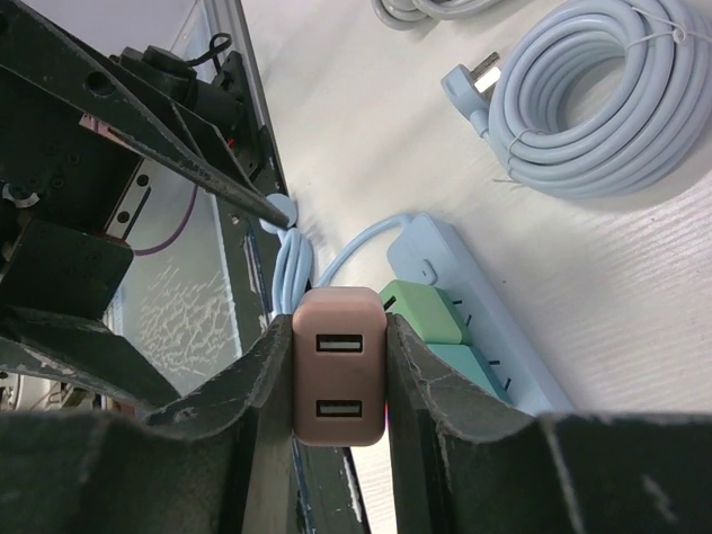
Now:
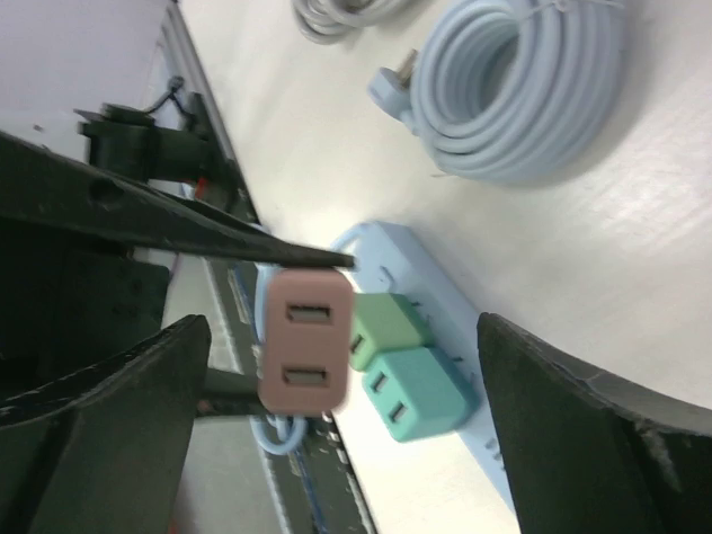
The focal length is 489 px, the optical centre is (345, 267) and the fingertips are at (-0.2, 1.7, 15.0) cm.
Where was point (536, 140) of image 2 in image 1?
[620, 165]
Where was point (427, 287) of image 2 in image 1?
[471, 288]
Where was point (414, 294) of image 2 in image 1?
[456, 292]
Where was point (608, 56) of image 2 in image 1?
[708, 96]
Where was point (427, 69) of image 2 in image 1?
[515, 74]
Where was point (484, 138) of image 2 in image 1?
[568, 153]
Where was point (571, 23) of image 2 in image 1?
[683, 56]
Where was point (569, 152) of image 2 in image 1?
[644, 182]
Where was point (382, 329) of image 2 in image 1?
[427, 320]
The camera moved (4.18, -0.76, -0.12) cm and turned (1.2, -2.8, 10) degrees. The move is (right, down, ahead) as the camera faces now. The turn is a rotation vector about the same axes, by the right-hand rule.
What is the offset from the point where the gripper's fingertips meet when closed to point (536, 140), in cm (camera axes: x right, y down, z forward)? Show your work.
Same point in image 1: (620, 165)
Lens distortion: small
Without the rotation = (620, 165) rotated by (-1.2, 2.8, -10) degrees = (629, 124)
Shift in x = 629 - 536 = 93 px
Pixels from centre = 629 - 345 = 284 px
Depth = (focal length * move right - pixels from centre * move ahead) / shift = (489 * 4.18 - 284 * (-0.12)) / 93 = (2044.02 - (-34.08)) / 93 = 2078.1 / 93 = 22.3 cm
Right of the camera = (x - centre x) * depth / focal length = (536 - 345) * 22.3 / 489 = 8.7 cm
Down from the camera = (y - centre y) * depth / focal length = (140 - 267) * 22.3 / 489 = -5.8 cm
From the fingertips = (right, down, depth) - fingertips = (8.7, -5.8, 22.3) - (-0.2, 1.7, 15.0) = (8.9, -7.5, 7.3) cm
Between the fingers? no
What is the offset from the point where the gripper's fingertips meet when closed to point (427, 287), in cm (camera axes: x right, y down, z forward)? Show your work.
Same point in image 1: (471, 288)
Lens distortion: small
Without the rotation = (471, 288) rotated by (-1.2, 2.8, -10) degrees = (499, 274)
Shift in x = 499 - 427 = 72 px
Pixels from centre = 499 - 345 = 154 px
Depth = (focal length * move right - pixels from centre * move ahead) / shift = (489 * 4.18 - 154 * (-0.12)) / 72 = (2044.02 - (-18.48)) / 72 = 2062.5 / 72 = 28.6 cm
Right of the camera = (x - centre x) * depth / focal length = (427 - 345) * 28.6 / 489 = 4.8 cm
Down from the camera = (y - centre y) * depth / focal length = (287 - 267) * 28.6 / 489 = 1.2 cm
From the fingertips = (right, down, depth) - fingertips = (4.8, 1.2, 28.6) - (-0.2, 1.7, 15.0) = (5.0, -0.5, 13.6) cm
Between the fingers? no
